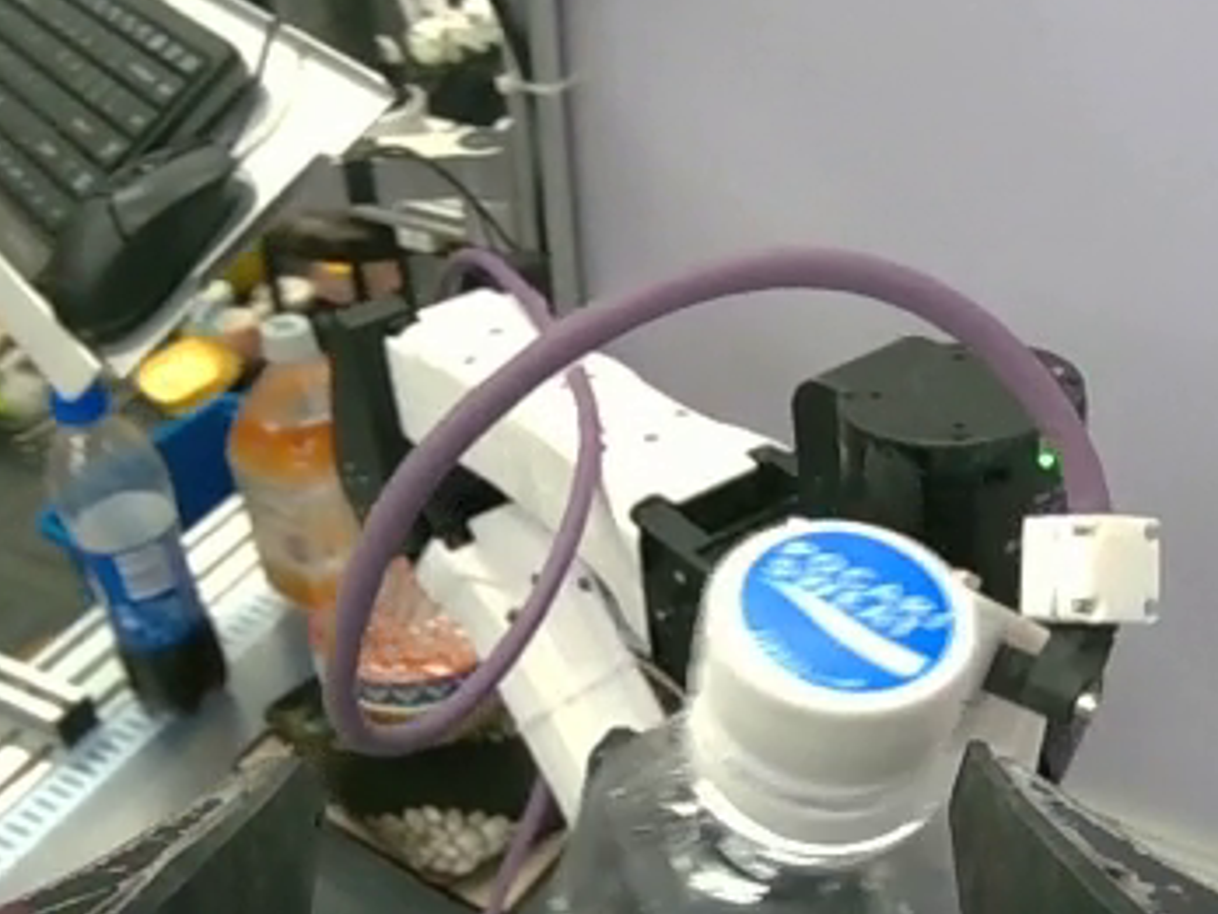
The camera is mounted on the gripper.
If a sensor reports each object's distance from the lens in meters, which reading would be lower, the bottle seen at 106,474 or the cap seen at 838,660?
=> The cap
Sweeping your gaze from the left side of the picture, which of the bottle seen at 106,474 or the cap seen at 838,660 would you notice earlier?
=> The bottle
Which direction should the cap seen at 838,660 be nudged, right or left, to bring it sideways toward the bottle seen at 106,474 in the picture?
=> Left
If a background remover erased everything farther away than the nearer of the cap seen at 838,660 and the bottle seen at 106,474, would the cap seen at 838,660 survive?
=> Yes
